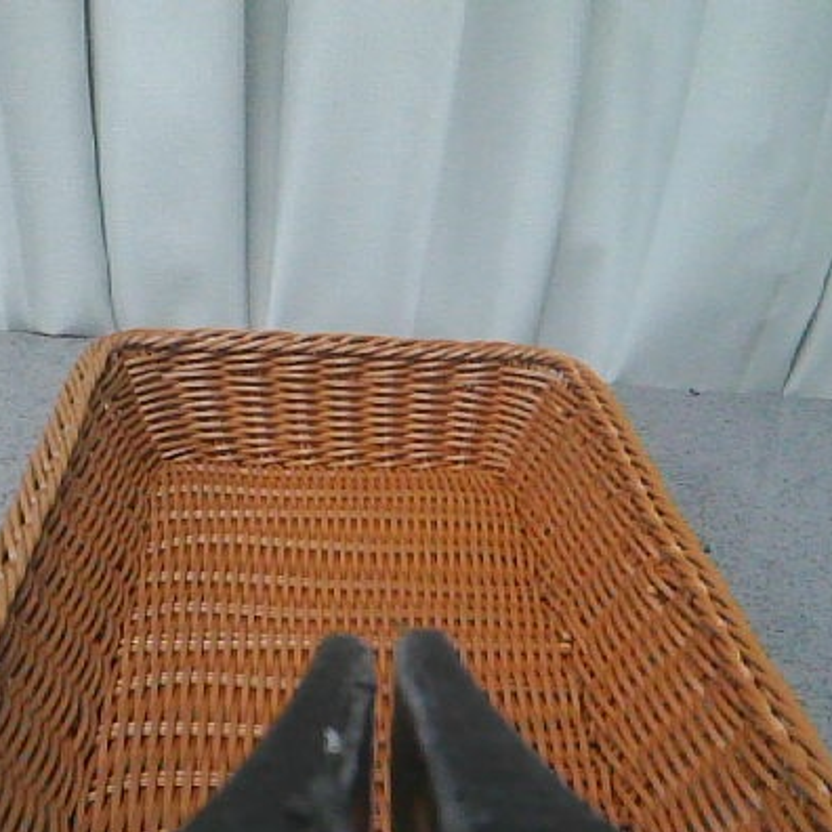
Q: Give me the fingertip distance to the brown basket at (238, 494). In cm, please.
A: 36.3
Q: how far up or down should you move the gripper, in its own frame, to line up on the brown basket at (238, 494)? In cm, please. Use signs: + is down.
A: 10.8
